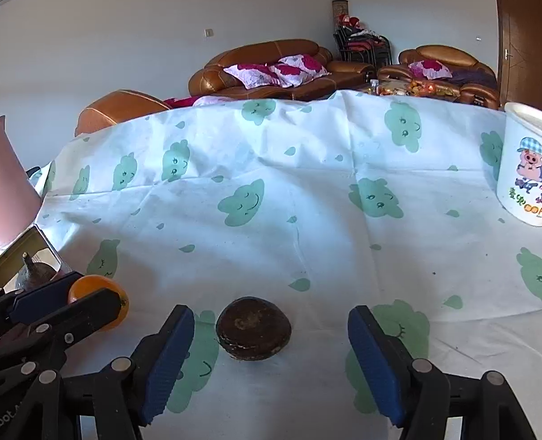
What's the depth of point [278, 406] in this frame? In mm, please. No need to be exact.

Approx. 113 mm

How much more depth does point [131, 253] have than point [73, 343]? In mm, please. No need to be exact.

Approx. 132 mm

Determine whether point [187, 78] or point [207, 270] is closer to the camera.

Point [207, 270]

How far would I have to move to get from point [207, 270] to point [73, 343] in a straight line? In mm, please. No need to be exact.

Approx. 115 mm

I want to know how far point [196, 135] is from the camera. In mm, please. No need to be exact.

Approx. 337 mm

how far away is point [355, 13] from the camera in this shot
In mm, please. No need to be exact.

Approx. 3291 mm

